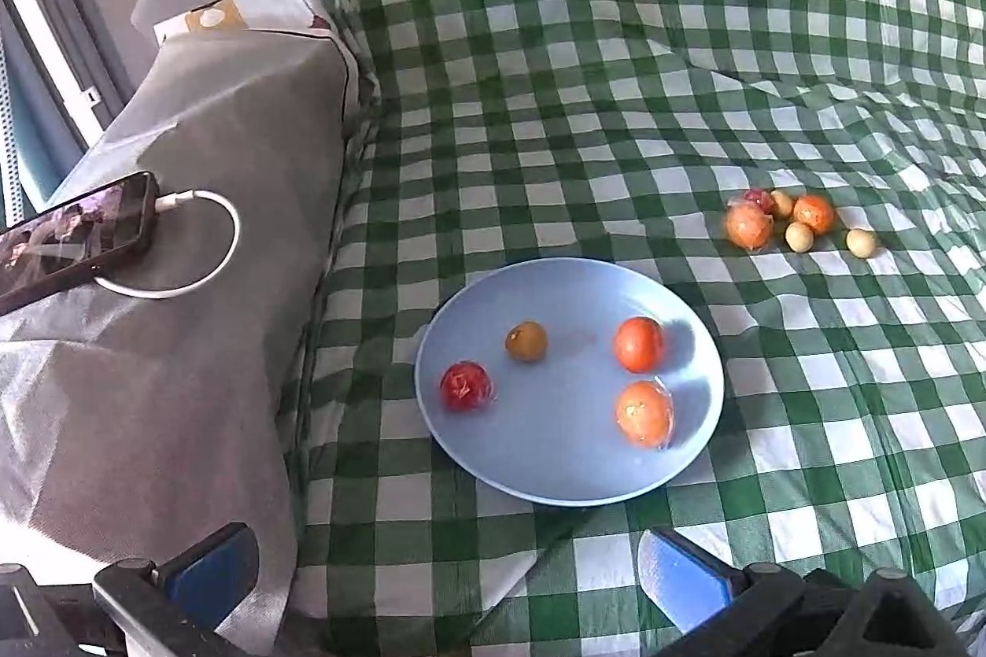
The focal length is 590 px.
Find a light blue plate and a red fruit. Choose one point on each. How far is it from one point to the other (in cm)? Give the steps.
Light blue plate: at (549, 444), depth: about 35.2 cm
Red fruit: at (467, 383), depth: about 35.6 cm
Offset in the image plane: about 6.2 cm
Depth offset = 35.6 - 35.2 = 0.4 cm
Straight-line distance = sqrt(offset in the image plane^2 + depth offset^2) = sqrt(6.2^2 + 0.4^2) = 6.2 cm
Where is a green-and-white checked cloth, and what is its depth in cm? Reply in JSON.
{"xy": [597, 53], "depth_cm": 57.7}
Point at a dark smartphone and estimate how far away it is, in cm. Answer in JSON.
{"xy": [73, 241], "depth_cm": 27.2}
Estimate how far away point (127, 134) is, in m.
0.36
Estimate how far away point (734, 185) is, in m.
0.48
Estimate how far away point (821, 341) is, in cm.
37.5
